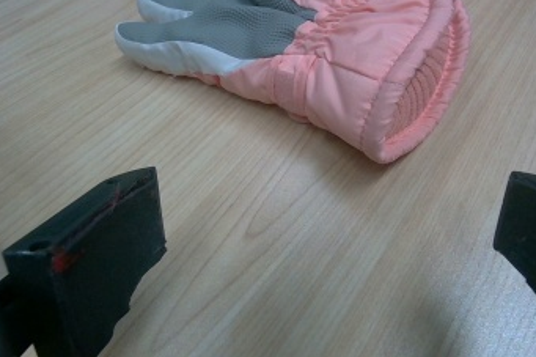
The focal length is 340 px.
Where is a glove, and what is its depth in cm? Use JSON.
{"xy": [341, 54], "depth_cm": 14.0}
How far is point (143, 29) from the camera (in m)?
0.203
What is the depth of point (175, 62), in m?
0.192
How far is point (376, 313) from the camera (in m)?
0.114
